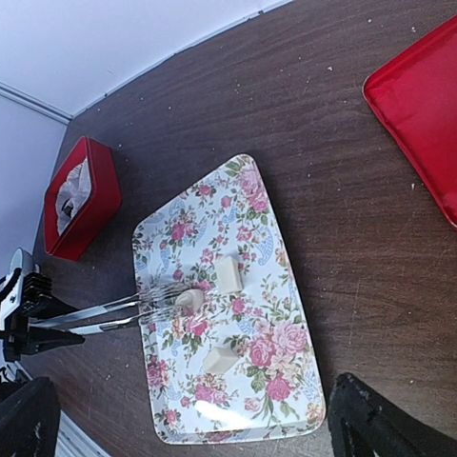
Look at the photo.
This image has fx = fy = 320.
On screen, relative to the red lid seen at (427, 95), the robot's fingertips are lower.
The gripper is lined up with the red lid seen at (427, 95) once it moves 223 mm to the right and 108 mm up.
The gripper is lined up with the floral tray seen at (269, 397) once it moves 74 mm to the right and 166 mm down.
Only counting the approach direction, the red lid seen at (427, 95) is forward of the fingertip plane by 197 mm.
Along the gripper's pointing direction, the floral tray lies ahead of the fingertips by 118 mm.
